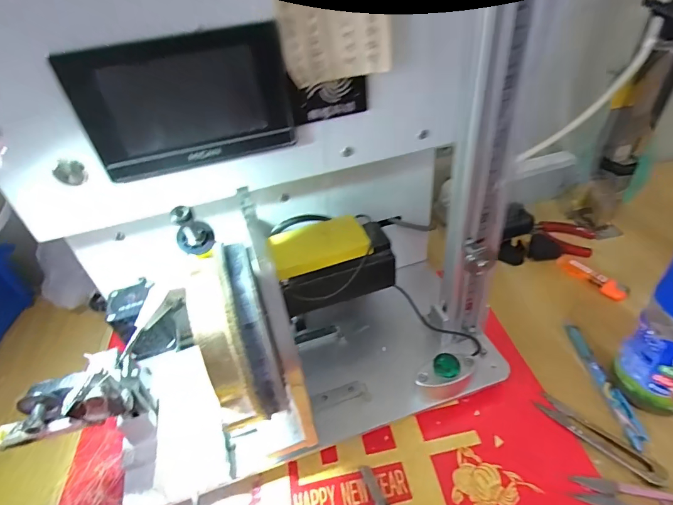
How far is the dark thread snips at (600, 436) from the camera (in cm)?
33.6
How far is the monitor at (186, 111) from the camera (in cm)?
26.6
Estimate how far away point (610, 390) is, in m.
0.370
